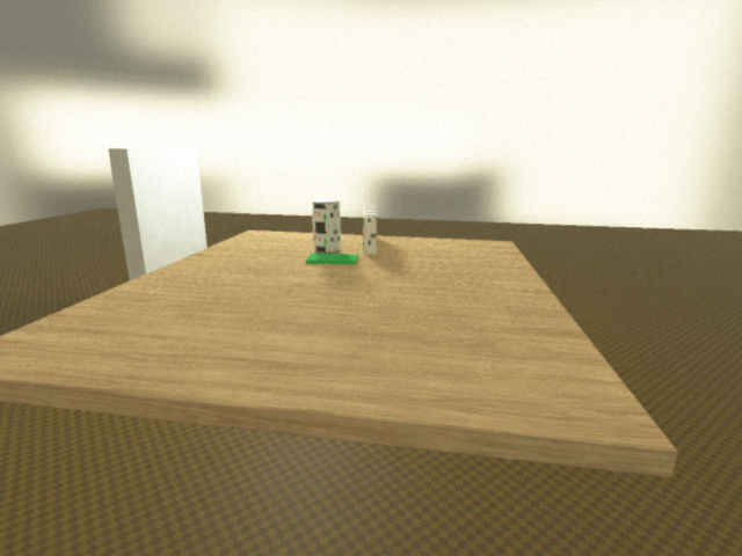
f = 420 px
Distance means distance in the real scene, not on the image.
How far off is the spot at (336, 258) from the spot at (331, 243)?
~8cm

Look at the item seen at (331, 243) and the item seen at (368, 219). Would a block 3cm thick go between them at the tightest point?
yes

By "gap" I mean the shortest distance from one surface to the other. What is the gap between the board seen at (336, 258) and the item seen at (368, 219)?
~4cm

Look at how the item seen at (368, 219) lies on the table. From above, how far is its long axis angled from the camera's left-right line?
~89 degrees

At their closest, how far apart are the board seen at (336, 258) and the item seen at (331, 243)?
~3cm

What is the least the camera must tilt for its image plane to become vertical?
~17 degrees

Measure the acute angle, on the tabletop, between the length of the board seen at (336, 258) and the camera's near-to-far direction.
~88 degrees

